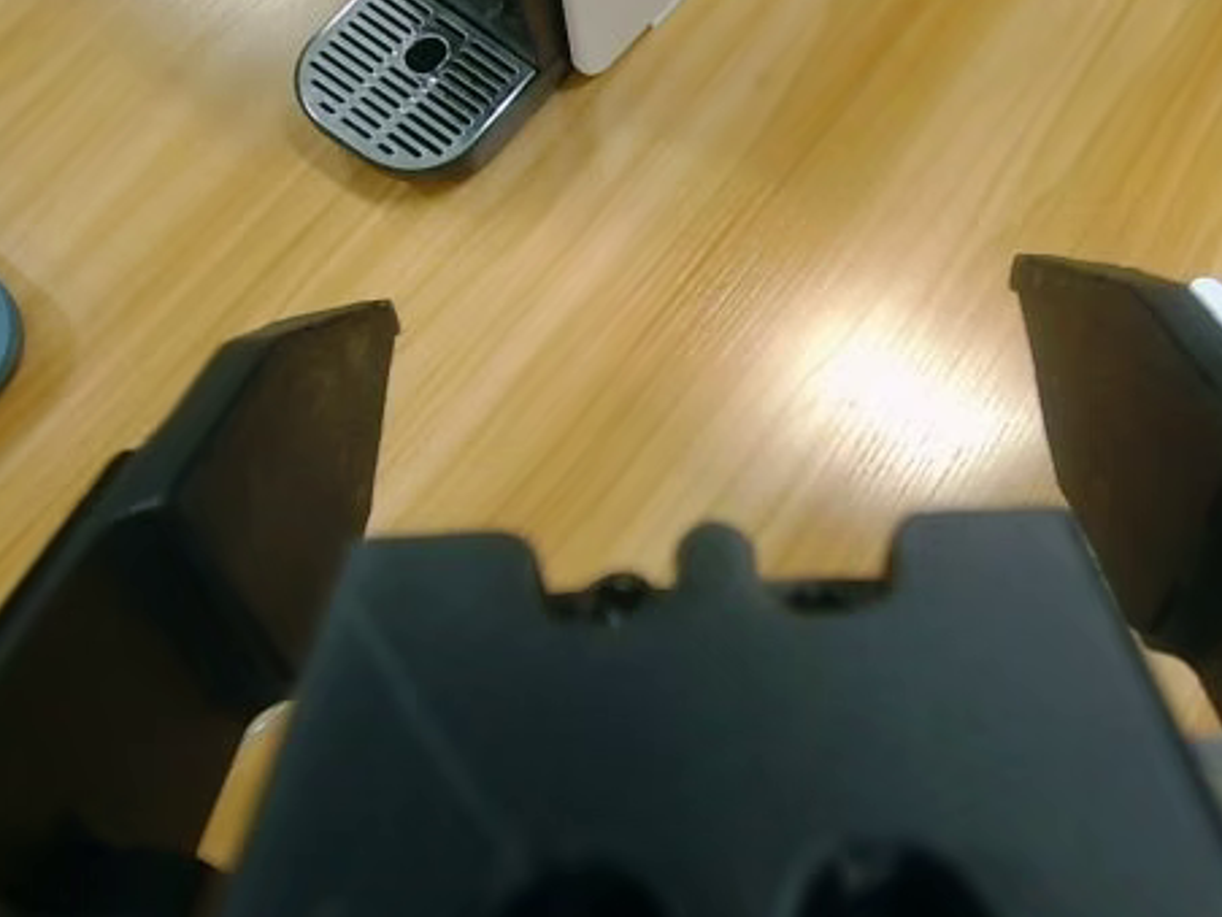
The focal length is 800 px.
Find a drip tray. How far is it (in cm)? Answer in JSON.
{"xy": [409, 82], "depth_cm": 33.8}
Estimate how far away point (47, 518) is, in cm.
30.7
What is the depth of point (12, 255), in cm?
33.1
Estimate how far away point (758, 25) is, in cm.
38.5
